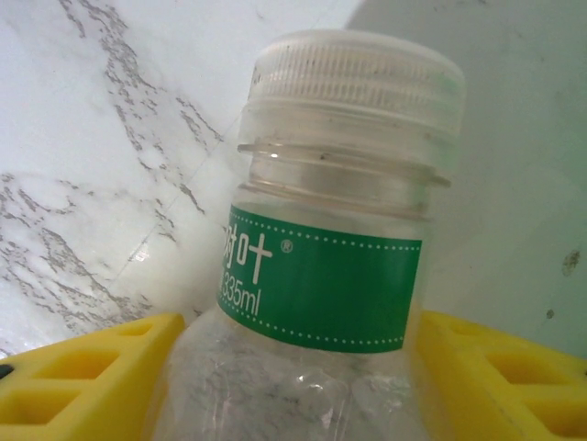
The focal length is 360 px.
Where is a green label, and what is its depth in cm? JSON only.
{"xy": [308, 287], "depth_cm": 6.1}
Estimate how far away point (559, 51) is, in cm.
8.7
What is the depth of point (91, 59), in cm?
8.6
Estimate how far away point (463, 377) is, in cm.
6.3
